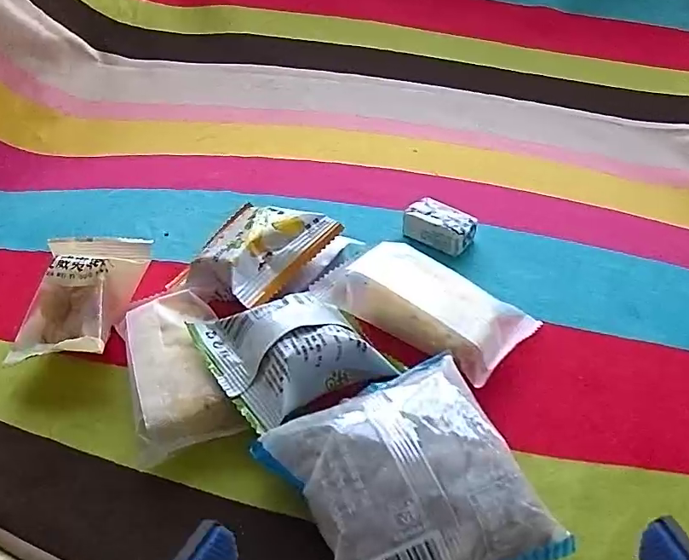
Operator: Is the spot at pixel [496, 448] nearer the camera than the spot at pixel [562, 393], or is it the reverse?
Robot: The spot at pixel [496, 448].
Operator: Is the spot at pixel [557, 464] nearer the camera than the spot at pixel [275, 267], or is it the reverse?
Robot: The spot at pixel [557, 464].
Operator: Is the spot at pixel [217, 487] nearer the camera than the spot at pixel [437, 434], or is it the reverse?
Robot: The spot at pixel [437, 434].
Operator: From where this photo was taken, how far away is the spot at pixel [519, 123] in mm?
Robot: 370 mm.
